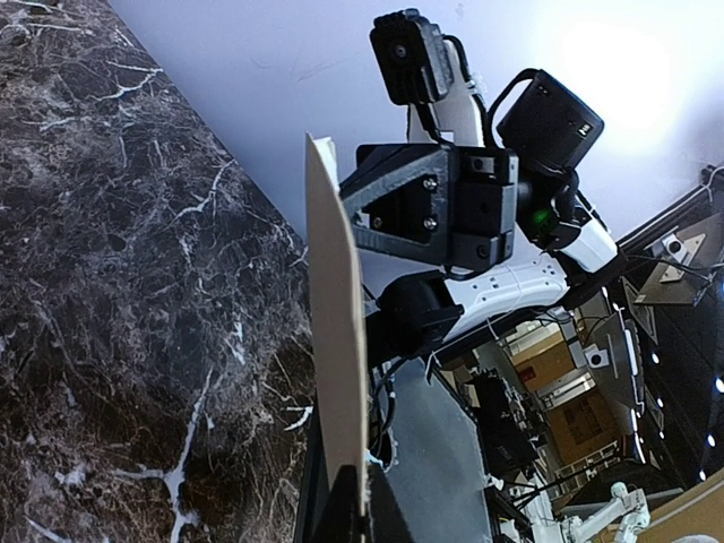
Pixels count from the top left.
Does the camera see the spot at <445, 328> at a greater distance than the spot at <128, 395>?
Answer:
yes
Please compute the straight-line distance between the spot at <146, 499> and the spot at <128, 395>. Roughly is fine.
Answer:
Roughly 7 centimetres in a straight line.
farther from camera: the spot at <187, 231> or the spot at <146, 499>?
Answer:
The farther one is the spot at <187, 231>.
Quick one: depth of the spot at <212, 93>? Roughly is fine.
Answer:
Roughly 54 centimetres from the viewpoint.
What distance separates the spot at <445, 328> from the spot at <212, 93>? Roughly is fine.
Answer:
That's roughly 49 centimetres.
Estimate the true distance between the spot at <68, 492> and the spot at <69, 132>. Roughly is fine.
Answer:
Roughly 28 centimetres.
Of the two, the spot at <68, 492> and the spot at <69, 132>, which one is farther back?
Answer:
The spot at <69, 132> is further.
